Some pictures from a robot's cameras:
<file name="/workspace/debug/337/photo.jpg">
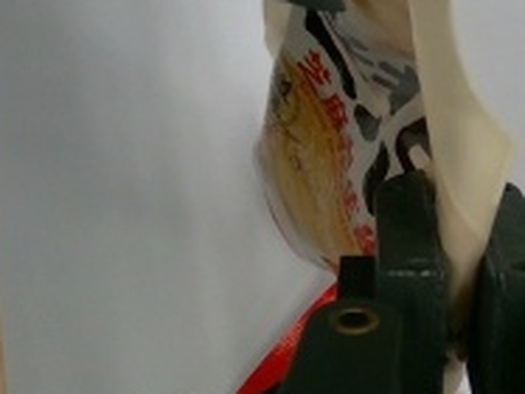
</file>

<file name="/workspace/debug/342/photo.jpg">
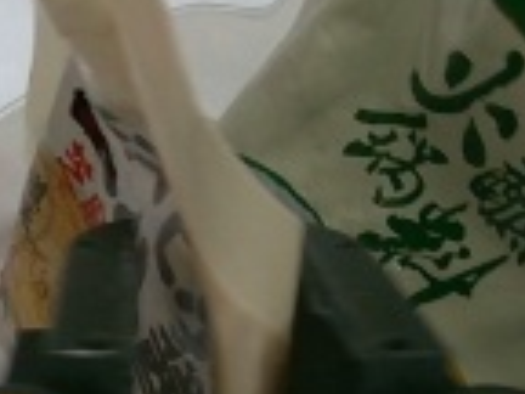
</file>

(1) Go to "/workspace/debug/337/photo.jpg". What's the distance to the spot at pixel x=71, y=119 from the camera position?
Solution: The spot at pixel x=71, y=119 sits about 25.9 centimeters away.
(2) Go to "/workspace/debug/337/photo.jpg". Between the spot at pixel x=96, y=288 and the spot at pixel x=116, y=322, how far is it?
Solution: 1.5 centimeters or so.
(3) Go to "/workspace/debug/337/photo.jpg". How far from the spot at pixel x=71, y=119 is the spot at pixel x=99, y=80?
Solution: The distance is about 1.9 centimeters.
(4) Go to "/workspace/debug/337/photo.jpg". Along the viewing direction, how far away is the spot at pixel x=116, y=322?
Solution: About 24.2 centimeters.
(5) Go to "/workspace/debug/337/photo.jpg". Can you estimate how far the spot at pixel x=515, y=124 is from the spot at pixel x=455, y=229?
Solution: Somewhere around 19.5 centimeters.
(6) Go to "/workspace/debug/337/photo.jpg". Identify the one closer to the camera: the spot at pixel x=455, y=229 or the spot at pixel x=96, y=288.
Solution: The closer one is the spot at pixel x=455, y=229.
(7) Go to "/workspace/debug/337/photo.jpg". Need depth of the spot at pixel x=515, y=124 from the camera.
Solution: It's roughly 25.1 centimeters from the lens.
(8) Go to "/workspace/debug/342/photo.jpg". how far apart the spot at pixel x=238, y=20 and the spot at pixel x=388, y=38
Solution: Somewhere around 11.2 centimeters.
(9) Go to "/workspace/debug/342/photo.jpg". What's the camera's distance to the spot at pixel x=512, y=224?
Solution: Around 16.6 centimeters.
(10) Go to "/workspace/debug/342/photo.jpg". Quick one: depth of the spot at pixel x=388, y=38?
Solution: The camera is 17.2 centimeters from the spot at pixel x=388, y=38.
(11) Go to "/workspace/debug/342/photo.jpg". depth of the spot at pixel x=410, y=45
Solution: Approximately 16.9 centimeters.
